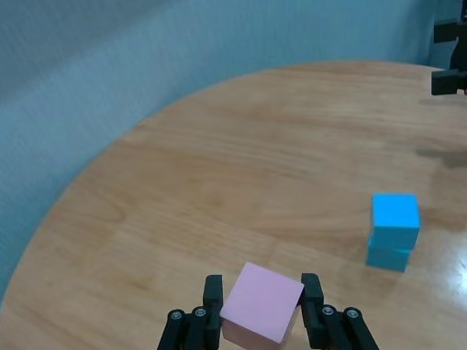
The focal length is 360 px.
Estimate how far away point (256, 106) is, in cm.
47.5
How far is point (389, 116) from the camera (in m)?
0.41
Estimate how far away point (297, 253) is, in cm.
31.8
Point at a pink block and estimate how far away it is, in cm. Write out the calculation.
Location: (258, 310)
Opposite edges: (244, 348), (275, 273)
Apparent span = sqrt((275 - 244)**2 + (348 - 273)**2) = 81 px
True span ~ 3.7 cm
Depth = focal length * true span / apparent span = 360 * 3.7 / 81 = 16.4 cm
